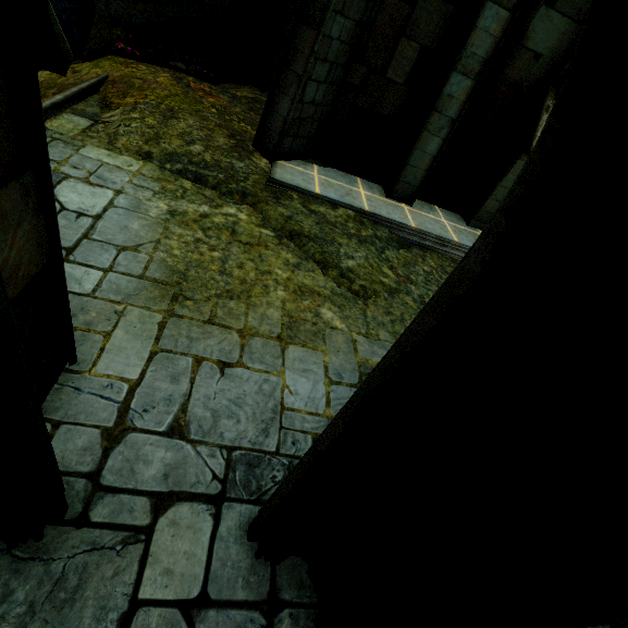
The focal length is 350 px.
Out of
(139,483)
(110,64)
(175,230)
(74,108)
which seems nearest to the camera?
(139,483)

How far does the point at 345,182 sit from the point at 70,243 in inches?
227

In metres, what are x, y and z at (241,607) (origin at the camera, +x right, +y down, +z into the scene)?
(-0.51, 2.04, 2.41)

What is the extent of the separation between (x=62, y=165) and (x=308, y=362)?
4.73 m

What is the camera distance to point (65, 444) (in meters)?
2.67

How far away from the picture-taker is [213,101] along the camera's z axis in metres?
8.29

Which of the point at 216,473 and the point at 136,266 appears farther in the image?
the point at 136,266

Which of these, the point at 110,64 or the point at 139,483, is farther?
the point at 110,64

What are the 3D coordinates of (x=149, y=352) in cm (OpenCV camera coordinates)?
(-168, 39, 351)

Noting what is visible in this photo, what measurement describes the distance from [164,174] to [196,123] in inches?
81.0

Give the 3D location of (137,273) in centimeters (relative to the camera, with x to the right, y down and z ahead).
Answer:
(-214, -49, 417)

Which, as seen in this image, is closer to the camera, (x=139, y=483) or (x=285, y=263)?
(x=139, y=483)

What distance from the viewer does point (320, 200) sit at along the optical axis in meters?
7.05

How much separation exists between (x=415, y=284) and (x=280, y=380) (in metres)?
3.66

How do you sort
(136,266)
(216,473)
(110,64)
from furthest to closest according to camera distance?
(110,64) > (136,266) > (216,473)

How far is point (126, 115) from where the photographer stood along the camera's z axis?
658cm

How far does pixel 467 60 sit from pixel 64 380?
8.35 metres

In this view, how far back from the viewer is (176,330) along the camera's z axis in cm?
382

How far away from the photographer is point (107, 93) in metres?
7.33

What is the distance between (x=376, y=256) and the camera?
656 cm

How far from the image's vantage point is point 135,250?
4.43 m

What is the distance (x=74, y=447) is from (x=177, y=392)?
0.90m

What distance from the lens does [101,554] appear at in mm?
2314
